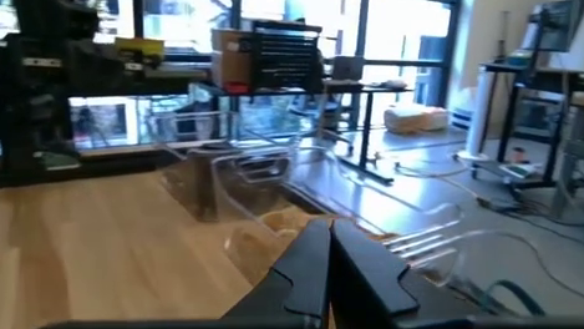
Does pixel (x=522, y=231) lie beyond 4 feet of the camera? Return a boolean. True
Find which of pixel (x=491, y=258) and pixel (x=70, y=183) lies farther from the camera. Pixel (x=491, y=258)
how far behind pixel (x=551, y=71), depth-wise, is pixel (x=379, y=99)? 6.7 feet
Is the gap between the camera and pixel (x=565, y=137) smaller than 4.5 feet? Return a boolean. False
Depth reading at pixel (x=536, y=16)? 9.5 feet
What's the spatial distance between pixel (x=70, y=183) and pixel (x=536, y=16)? 10.8 feet
